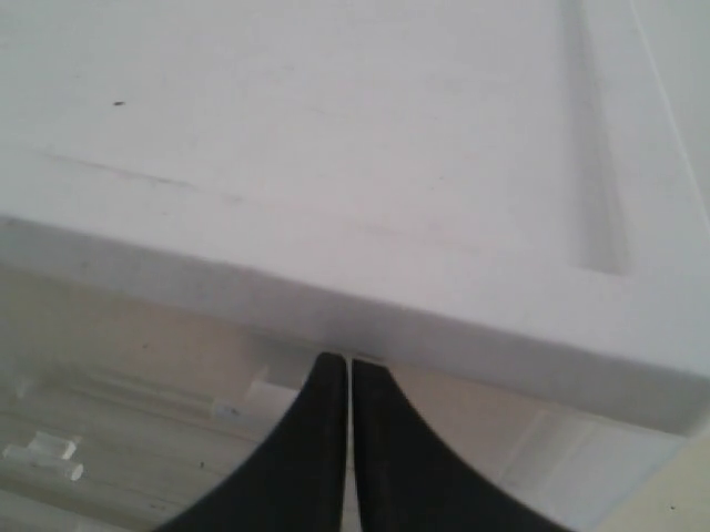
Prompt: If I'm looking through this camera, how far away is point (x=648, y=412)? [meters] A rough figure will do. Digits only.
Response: 0.10

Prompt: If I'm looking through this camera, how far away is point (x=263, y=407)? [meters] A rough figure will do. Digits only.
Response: 0.14

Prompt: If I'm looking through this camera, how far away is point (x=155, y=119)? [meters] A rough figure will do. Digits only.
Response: 0.14

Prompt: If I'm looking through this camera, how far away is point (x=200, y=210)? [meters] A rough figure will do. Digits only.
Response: 0.11

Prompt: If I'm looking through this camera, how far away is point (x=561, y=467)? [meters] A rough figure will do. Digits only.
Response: 0.14

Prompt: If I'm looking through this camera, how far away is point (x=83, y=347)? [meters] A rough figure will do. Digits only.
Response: 0.15

